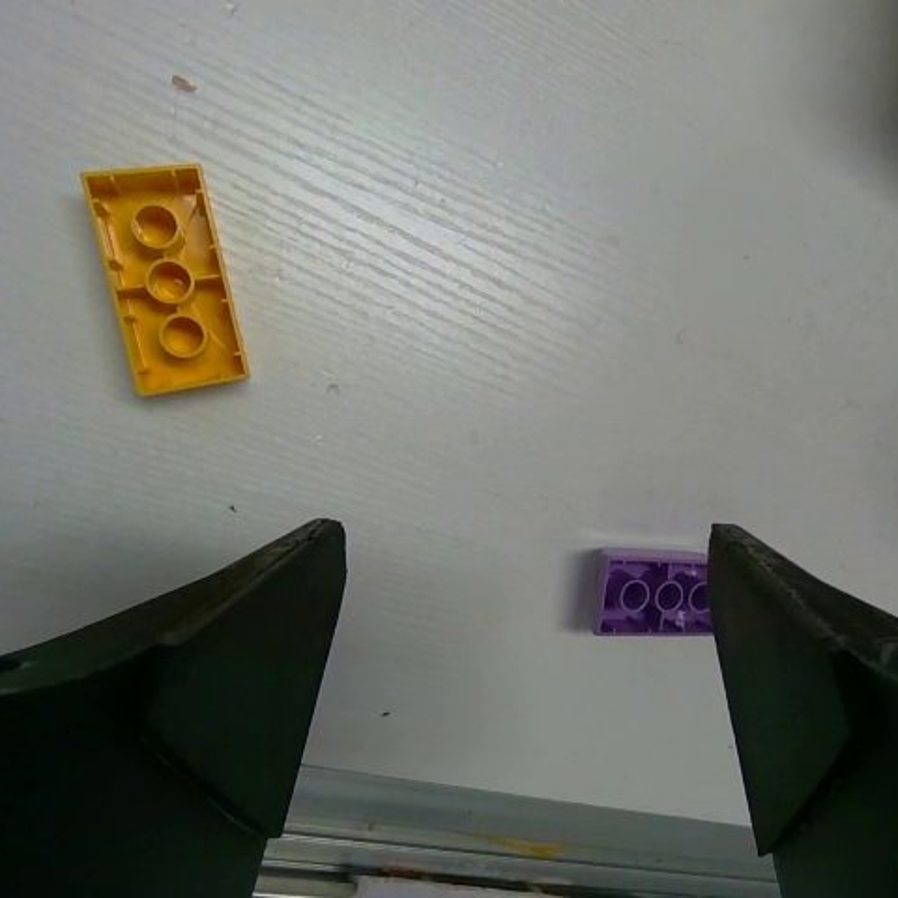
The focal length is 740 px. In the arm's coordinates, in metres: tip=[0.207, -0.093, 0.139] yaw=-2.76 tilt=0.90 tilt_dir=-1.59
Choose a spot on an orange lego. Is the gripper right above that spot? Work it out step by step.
Orange lego: at (158, 238)
Where the gripper would land: (380, 478)
Error right in the picture ≈ -0.068 m
Error up in the picture ≈ 0.077 m
Picture right, in the arm's axes = (cos(yaw), sin(yaw)) = (cos(-2.76), sin(-2.76)) = (-0.928, -0.372)
Picture up, in the arm's axes = (-sin(yaw), cos(yaw)) = (0.372, -0.928)
Move = error right × picture right + error up × picture up = -0.068 × (-0.928, -0.372) + 0.077 × (0.372, -0.928) = (0.092, -0.046) m
Target = tip + move = (0.207, -0.093) + (0.092, -0.046) = (0.299, -0.139) m
Distance to move = √(0.092² + (-0.046)²) = 0.103 m
Lined up (within 0.02 m)? 0.103 ≥ 0.02, so no
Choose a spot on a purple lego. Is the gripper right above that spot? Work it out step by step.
Purple lego: at (651, 590)
Where the gripper would land: (380, 478)
Error right in the picture ≈ 0.102 m
Error up in the picture ≈ -0.047 m
Picture right, in the arm's axes = (cos(yaw), sin(yaw)) = (cos(-2.76), sin(-2.76)) = (-0.928, -0.372)
Picture up, in the arm's axes = (-sin(yaw), cos(yaw)) = (0.372, -0.928)
Move = error right × picture right + error up × picture up = 0.102 × (-0.928, -0.372) + (-0.047) × (0.372, -0.928) = (-0.112, 0.006) m
Target = tip + move = (0.207, -0.093) + (-0.112, 0.006) = (0.095, -0.087) m
Distance to move = √((-0.112)² + 0.006²) = 0.112 m
Lined up (within 0.02 m)? 0.112 ≥ 0.02, so no
